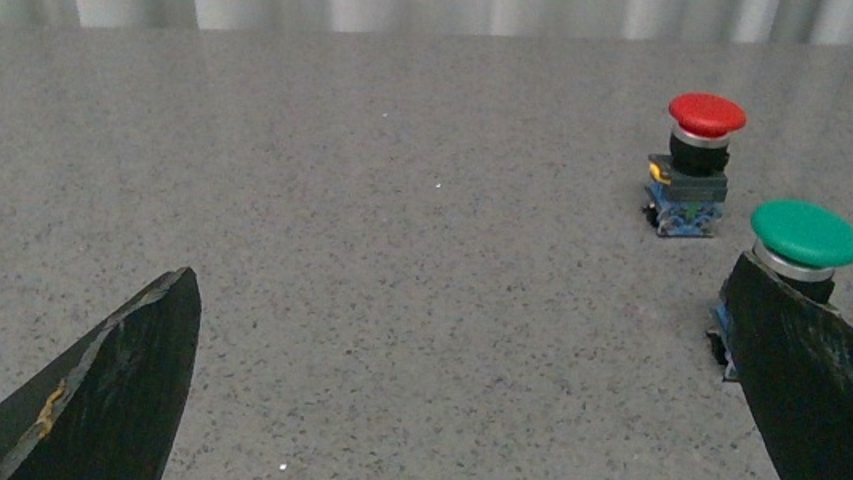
How far should the end effector advance along its axis to be level with the red button at (708, 116)?
1. 0.218 m 2. 0.390 m 3. 0.122 m
=> 1
I want to know the distance between the gripper fingertips and the green button at (800, 231).
1. 0.867 m 2. 0.426 m 3. 0.103 m 4. 0.210 m
=> 4
What's the horizontal offset of the red button at (708, 116) from the tool tip in this view?
1. left 0.156 m 2. right 0.156 m
=> 2
